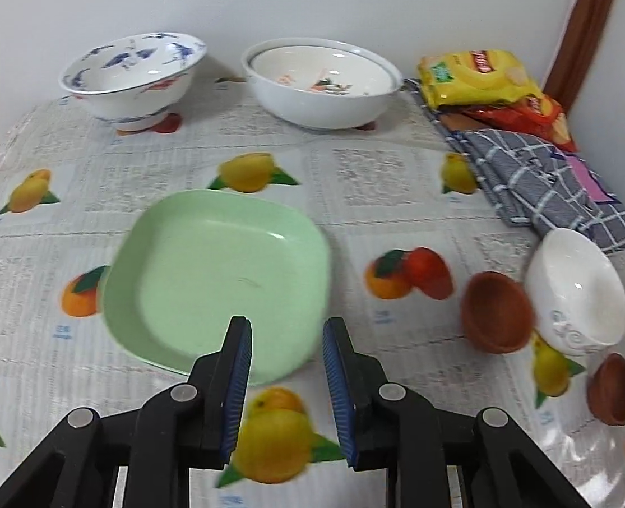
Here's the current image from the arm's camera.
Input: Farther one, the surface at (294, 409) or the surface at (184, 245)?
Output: The surface at (184, 245).
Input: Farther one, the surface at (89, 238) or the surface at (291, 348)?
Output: The surface at (89, 238).
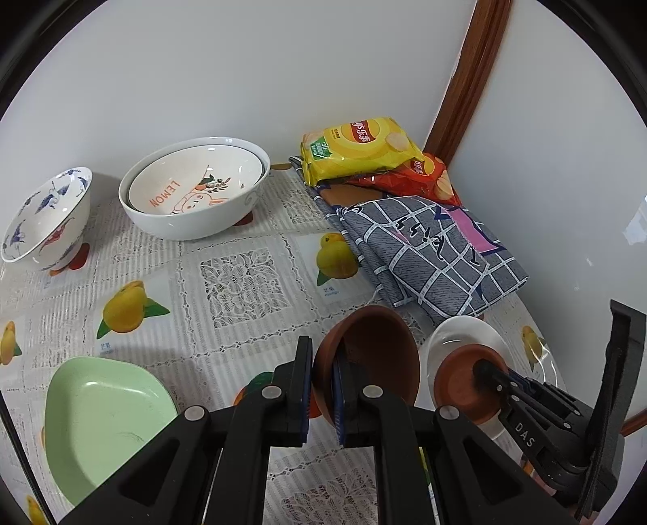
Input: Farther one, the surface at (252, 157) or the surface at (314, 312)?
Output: The surface at (252, 157).
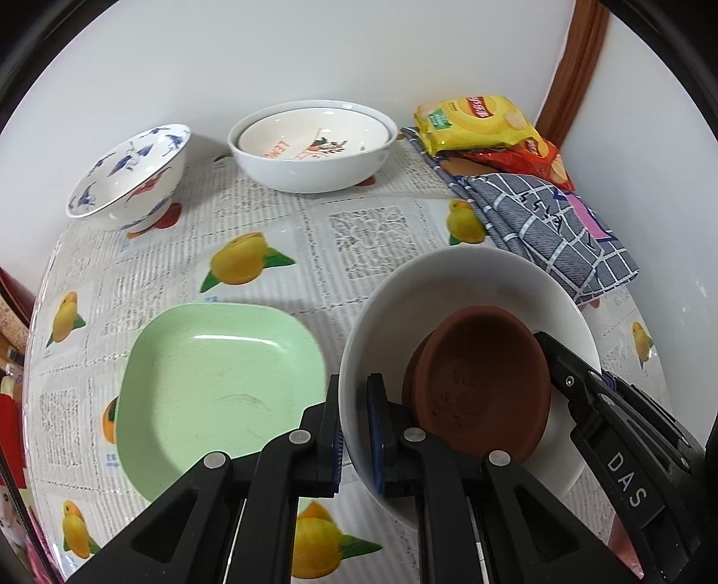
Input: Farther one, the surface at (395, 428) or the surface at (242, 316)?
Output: The surface at (242, 316).
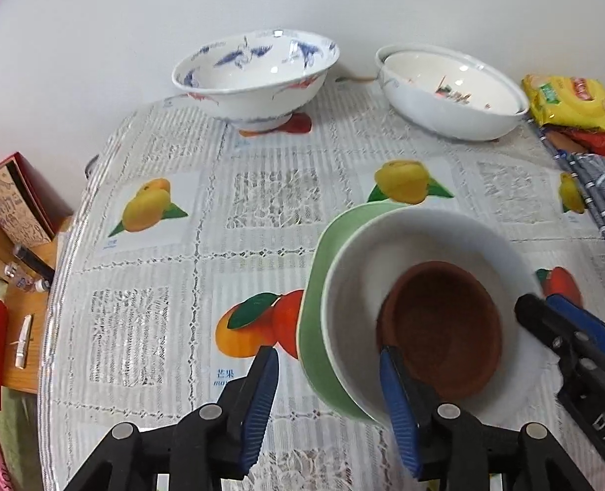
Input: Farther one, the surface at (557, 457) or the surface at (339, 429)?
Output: The surface at (339, 429).
